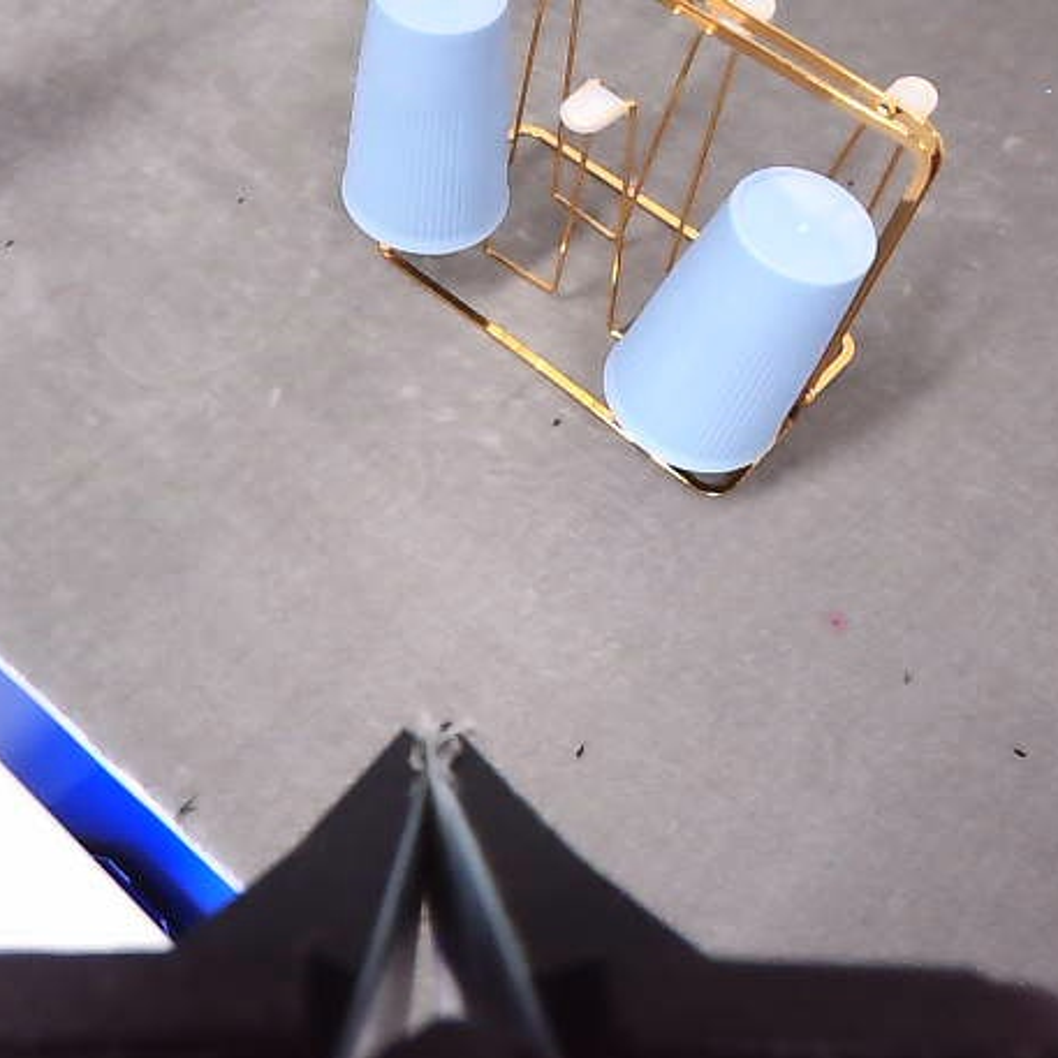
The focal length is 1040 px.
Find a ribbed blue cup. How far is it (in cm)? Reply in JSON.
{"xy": [424, 190], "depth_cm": 45.8}
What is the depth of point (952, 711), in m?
0.450
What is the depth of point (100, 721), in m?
0.432
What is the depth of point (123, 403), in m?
0.502
